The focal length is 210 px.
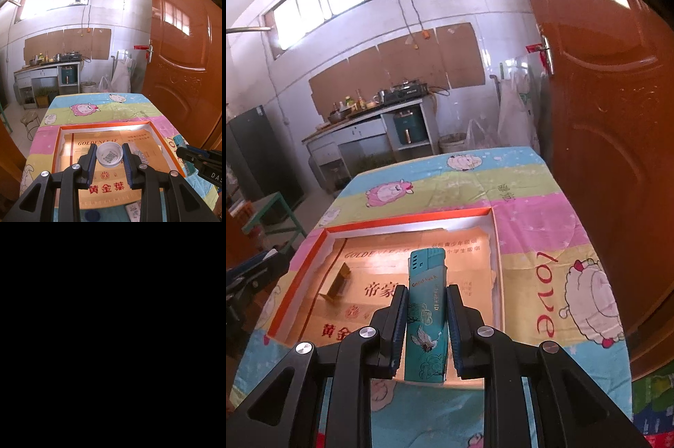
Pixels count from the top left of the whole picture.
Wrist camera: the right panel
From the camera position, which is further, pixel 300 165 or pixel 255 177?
pixel 300 165

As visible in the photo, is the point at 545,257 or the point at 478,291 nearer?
the point at 478,291

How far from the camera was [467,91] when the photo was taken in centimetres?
167.5

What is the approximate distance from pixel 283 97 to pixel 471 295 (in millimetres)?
2978

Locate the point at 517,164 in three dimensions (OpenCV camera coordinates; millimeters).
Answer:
(159, -139, 467)

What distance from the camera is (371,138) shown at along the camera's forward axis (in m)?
1.86

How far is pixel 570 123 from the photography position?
0.67 m

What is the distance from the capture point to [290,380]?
0.04 metres

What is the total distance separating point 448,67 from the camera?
156.2cm

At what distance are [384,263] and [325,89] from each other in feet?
7.86

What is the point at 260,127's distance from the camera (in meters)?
1.58

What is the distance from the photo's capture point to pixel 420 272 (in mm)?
122

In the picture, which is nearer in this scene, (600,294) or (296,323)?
(600,294)

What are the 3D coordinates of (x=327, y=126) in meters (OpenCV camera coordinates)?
(-1.072, -0.910, 1.552)

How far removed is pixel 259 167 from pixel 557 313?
283.4 cm

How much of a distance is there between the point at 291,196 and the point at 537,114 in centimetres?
284.6

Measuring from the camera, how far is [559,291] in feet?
0.70
